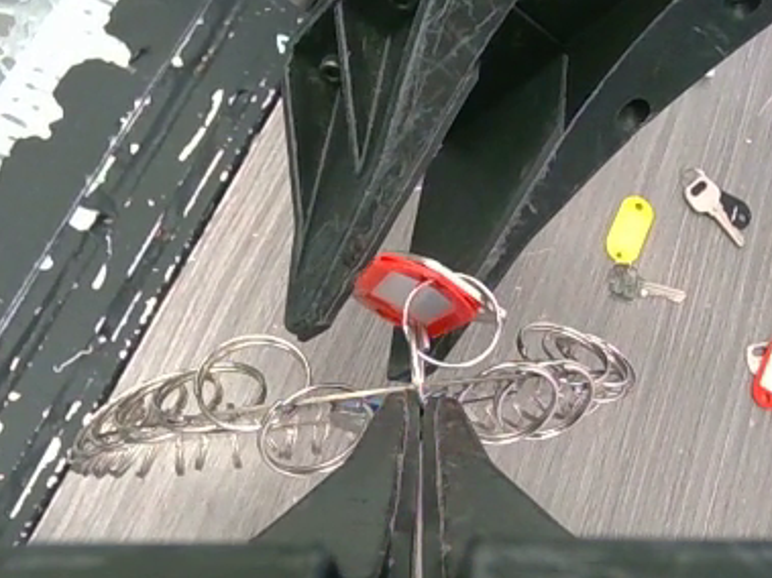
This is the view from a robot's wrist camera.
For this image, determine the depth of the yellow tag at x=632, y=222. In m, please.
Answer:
0.507
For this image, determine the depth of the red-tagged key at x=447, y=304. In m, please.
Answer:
0.177
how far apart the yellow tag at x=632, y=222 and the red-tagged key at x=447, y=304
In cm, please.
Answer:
35.6
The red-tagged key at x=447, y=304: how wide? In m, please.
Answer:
0.013
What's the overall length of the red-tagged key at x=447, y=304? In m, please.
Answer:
0.027
